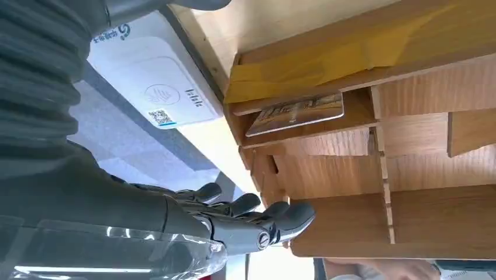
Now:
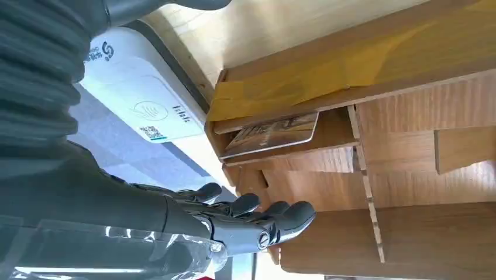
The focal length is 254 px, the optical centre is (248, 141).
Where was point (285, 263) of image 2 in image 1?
[295, 248]
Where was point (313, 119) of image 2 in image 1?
[337, 99]
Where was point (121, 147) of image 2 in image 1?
[112, 141]
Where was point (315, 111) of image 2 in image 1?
[338, 91]
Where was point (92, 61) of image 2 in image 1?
[106, 40]
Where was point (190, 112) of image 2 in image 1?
[203, 96]
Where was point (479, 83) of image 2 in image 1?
out of view
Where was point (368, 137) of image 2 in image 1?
[383, 120]
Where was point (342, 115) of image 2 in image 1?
[361, 97]
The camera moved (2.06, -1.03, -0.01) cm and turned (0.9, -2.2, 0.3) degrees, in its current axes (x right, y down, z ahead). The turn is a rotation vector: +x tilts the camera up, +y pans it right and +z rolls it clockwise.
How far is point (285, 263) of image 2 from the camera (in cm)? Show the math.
Same point in image 1: (295, 248)
Lens distortion: small
Corrected for the turn = (295, 248) rotated by (-0.9, 2.2, -0.3) degrees = (306, 253)
Parallax in x = 306 − 285 = 21 px
Pixels from centre = 306 − 248 = 58 px
Depth = (focal length × move right − pixels from centre × move ahead) ÷ parallax = (254 × 2.06 − 58 × (-0.01)) ÷ 21 = (523.24 − (-0.58)) ÷ 21 = 523.82 ÷ 21 = 24.9 cm
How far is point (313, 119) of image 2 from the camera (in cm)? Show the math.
Same point in image 1: (337, 99)
Lens distortion: small
Corrected for the turn = (337, 99) rotated by (-0.9, 2.2, -0.3) degrees = (348, 102)
Parallax in x = 348 − 313 = 35 px
Pixels from centre = 348 − 248 = 100 px
Depth = (focal length × move right − pixels from centre × move ahead) ÷ parallax = (254 × 2.06 − 100 × (-0.01)) ÷ 35 = (523.24 − (-1)) ÷ 35 = 524.24 ÷ 35 = 15.0 cm
